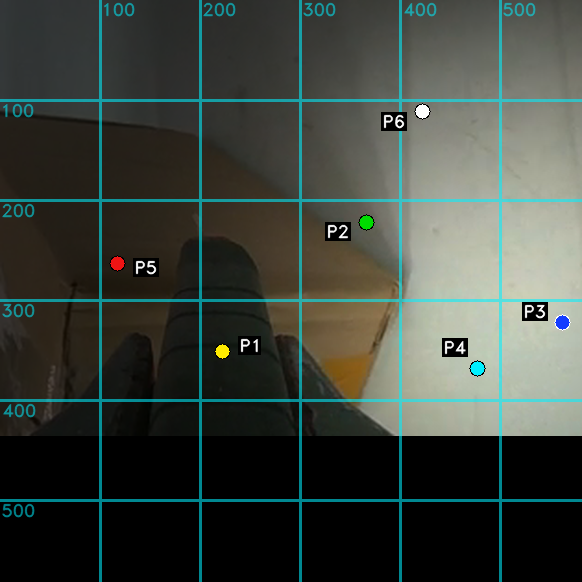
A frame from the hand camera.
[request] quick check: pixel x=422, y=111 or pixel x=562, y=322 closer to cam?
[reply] Pixel x=562, y=322.
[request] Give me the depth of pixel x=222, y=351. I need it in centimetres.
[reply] 11.4 centimeters.
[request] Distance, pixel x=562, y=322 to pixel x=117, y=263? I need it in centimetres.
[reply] 12.5 centimeters.
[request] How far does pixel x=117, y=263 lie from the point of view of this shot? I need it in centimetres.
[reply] 22.5 centimeters.
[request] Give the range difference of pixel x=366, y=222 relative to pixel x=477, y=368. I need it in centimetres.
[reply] 4.6 centimeters.
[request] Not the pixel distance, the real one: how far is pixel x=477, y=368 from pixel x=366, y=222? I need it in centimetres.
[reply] 7.0 centimeters.
